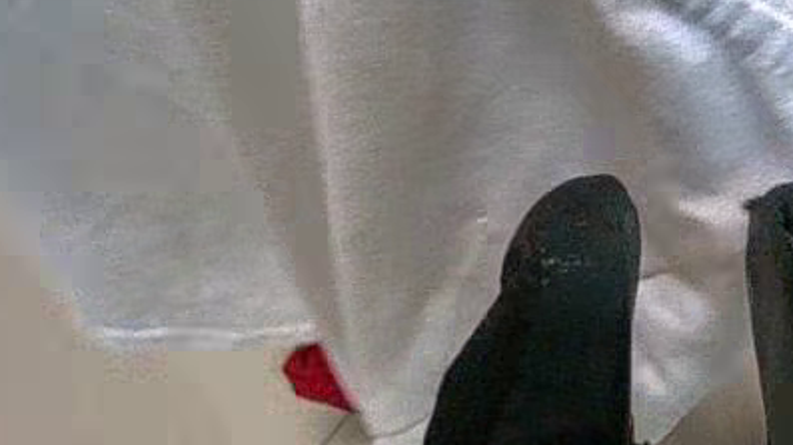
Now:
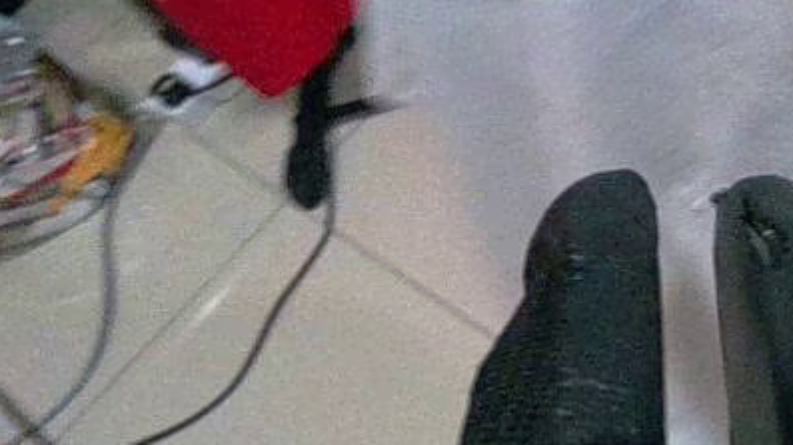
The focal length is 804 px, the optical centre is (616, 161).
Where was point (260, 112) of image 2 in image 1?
out of view
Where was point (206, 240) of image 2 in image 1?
out of view
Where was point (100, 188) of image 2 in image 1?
out of view
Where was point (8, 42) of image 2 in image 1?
out of view
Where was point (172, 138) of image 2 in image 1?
out of view
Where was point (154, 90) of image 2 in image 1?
out of view
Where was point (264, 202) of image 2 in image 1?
out of view
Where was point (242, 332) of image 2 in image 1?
out of view
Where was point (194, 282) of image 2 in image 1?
out of view
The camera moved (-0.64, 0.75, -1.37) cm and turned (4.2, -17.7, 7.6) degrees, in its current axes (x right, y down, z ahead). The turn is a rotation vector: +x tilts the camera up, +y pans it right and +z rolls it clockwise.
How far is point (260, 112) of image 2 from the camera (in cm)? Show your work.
Match in image 1: out of view, so can't triangulate
Estimated depth ≈ 96.9 cm
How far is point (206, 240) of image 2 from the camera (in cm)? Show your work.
Match in image 1: out of view, so can't triangulate
Estimated depth ≈ 89.4 cm
